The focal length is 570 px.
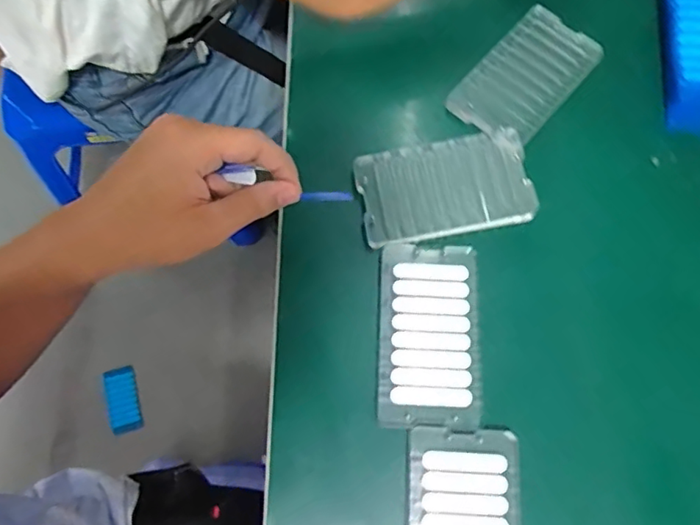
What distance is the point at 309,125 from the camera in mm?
567

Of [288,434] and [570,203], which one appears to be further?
[570,203]

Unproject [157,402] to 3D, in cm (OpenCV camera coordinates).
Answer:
(-36.8, 26.7, 110.7)

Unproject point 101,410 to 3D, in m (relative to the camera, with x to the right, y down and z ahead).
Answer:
(-0.466, 0.279, 1.088)

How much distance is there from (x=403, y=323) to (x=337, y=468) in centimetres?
10.2

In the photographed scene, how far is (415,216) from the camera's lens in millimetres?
408

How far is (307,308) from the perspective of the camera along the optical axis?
395 mm

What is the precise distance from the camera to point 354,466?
14.57 inches

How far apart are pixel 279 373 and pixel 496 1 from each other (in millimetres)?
403

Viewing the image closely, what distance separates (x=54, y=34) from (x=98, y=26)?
58 mm

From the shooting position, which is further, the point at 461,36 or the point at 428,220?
the point at 461,36

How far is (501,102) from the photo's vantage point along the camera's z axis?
43.8cm

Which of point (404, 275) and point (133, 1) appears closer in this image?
point (404, 275)

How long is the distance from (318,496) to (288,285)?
5.49 inches

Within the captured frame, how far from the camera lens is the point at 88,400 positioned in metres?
1.09

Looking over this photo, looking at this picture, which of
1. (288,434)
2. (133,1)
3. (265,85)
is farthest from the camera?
(265,85)

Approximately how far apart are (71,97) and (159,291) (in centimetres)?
51.4

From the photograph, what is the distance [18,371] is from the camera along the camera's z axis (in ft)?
1.30

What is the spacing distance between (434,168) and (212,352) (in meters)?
0.83

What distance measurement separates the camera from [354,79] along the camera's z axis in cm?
54.3

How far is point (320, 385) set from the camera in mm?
379

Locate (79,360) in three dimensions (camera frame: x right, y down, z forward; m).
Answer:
(-0.507, 0.183, 1.082)

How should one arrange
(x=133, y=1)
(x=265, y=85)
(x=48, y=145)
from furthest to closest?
(x=48, y=145) > (x=265, y=85) > (x=133, y=1)
